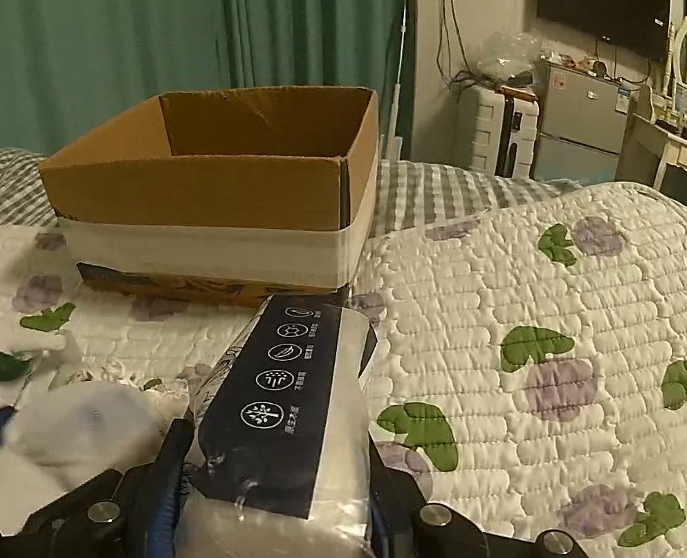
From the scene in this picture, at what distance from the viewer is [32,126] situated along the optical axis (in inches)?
33.30

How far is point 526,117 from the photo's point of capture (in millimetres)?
1484

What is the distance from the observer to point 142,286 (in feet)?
0.949

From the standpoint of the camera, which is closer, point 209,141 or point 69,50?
point 209,141

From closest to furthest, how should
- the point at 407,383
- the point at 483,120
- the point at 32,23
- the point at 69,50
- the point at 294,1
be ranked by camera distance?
the point at 407,383 → the point at 32,23 → the point at 69,50 → the point at 483,120 → the point at 294,1

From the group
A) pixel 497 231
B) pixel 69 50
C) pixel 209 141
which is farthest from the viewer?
pixel 69 50

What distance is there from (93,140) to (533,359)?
35.6cm

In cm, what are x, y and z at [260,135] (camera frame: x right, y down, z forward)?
(-7.5, -14.0, 39.0)

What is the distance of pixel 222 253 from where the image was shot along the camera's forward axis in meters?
0.257

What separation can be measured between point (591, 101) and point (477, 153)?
1.868 feet

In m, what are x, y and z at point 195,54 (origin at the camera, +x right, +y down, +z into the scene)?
(-0.589, -0.988, 1.585)

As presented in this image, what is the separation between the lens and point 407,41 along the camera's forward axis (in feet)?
5.870

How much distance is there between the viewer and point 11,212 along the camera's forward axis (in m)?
0.396

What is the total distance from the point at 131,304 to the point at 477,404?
25.1cm

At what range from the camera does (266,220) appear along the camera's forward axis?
0.240 metres

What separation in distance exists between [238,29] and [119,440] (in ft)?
7.000

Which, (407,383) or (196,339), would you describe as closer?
(407,383)

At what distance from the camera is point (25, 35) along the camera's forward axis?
2.386 ft

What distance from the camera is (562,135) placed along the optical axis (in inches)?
59.33

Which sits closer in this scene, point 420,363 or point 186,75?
point 420,363

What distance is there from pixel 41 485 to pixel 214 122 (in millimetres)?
358

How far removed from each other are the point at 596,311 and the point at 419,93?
1914 mm

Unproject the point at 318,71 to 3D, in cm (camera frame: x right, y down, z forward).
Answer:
(-8.7, -103.8, 195.7)
